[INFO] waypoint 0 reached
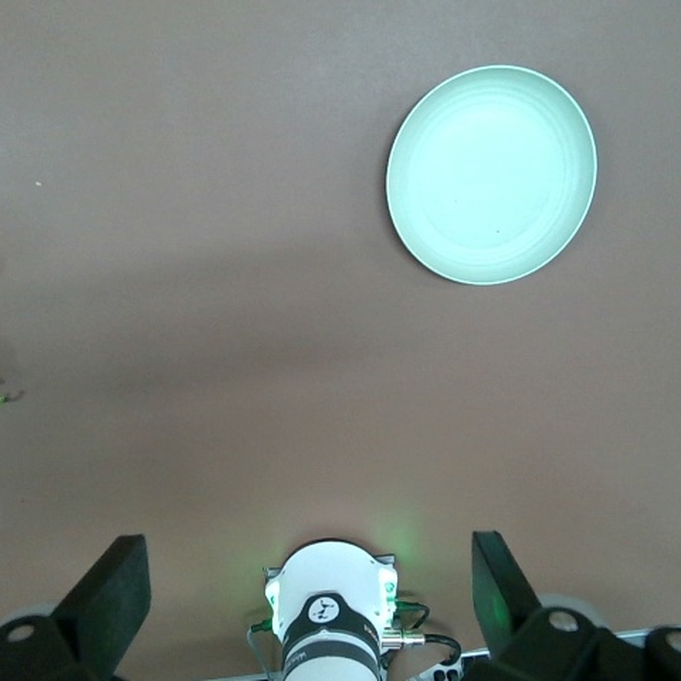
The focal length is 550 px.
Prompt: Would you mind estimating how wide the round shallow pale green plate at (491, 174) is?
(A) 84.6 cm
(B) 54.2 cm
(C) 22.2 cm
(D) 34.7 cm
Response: (C) 22.2 cm

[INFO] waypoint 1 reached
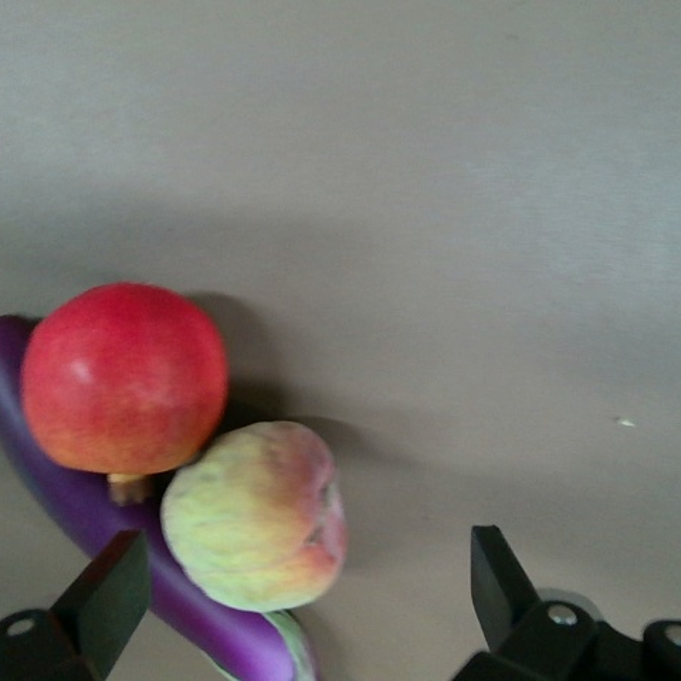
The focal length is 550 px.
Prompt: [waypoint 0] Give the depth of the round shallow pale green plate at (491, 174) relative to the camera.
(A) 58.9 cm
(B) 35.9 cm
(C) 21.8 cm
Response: (A) 58.9 cm

